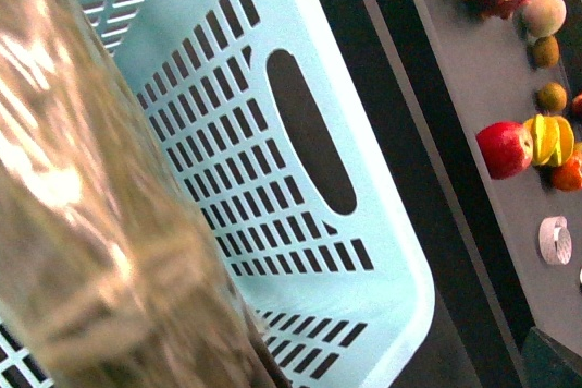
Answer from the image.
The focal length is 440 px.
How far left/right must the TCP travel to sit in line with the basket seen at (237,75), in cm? left 5.0cm
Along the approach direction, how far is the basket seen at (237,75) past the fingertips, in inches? 8.4in
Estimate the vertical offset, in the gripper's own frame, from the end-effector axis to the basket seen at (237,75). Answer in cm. up 2.8cm
